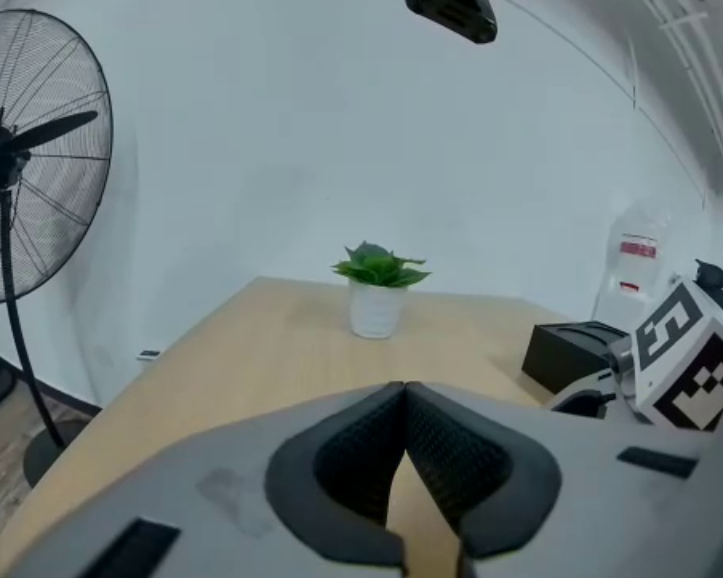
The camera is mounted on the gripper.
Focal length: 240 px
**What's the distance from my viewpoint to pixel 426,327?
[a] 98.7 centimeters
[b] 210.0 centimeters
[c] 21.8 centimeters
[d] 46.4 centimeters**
d

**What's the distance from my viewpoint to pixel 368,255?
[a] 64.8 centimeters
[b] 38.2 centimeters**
b

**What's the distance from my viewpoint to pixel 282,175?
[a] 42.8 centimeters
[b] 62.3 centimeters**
b

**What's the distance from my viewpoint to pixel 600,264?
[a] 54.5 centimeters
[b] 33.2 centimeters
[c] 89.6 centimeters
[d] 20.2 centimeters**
c

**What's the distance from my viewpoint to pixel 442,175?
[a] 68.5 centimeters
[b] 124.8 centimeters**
a

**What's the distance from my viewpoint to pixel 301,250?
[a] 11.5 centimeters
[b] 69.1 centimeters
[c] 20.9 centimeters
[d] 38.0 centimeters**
b

